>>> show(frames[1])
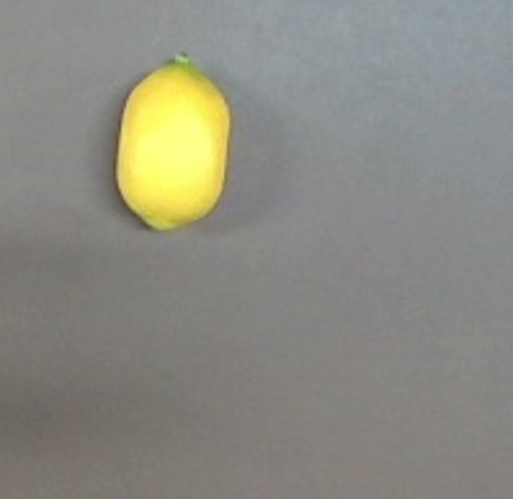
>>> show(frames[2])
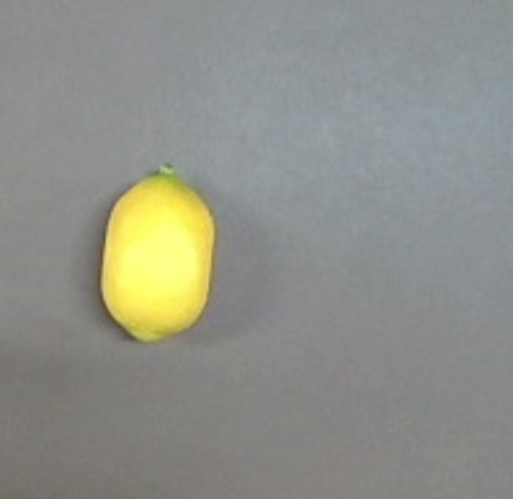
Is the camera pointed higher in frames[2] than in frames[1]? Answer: yes
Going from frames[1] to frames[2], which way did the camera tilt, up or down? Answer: up
